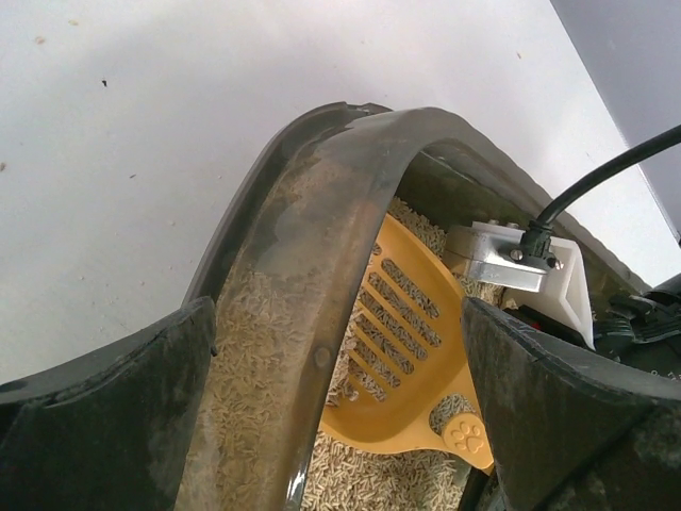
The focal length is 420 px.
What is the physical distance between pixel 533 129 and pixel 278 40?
24.8cm

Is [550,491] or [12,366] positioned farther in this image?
[12,366]

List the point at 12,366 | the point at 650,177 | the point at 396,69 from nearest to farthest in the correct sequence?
the point at 12,366 < the point at 396,69 < the point at 650,177

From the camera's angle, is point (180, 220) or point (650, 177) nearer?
point (180, 220)

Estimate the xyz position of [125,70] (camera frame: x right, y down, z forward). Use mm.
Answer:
(-109, -92, 204)

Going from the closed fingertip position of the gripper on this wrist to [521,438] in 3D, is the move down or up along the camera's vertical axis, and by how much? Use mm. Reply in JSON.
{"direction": "down", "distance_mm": 26}

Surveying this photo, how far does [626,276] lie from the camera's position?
25.8 cm

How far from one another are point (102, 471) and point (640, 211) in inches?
21.74

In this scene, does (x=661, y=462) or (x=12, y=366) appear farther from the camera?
(x=12, y=366)

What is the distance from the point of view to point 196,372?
0.128m

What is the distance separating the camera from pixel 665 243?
49.1 cm

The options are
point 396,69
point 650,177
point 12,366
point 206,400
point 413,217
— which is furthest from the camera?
point 650,177

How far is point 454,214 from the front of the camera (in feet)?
0.864

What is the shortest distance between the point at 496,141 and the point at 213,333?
0.961 feet

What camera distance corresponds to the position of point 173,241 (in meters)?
0.207

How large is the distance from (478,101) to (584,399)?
315 millimetres

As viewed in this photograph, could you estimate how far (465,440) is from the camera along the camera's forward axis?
194mm

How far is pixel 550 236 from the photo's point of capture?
18.2cm

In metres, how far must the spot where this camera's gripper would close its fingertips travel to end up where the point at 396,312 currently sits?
0.076

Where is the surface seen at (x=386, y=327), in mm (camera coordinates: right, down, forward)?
(23, 38, 220)

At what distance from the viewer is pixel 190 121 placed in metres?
0.218

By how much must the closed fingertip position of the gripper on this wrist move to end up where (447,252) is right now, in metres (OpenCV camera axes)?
(0.056, -0.020, 0.065)

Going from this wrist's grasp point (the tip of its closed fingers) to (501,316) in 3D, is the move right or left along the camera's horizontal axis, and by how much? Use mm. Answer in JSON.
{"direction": "right", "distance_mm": 48}

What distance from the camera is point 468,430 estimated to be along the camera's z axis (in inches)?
7.63

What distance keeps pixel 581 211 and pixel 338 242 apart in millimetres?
355

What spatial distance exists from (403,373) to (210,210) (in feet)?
0.434

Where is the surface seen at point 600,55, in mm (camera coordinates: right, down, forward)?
(313, -244, 498)
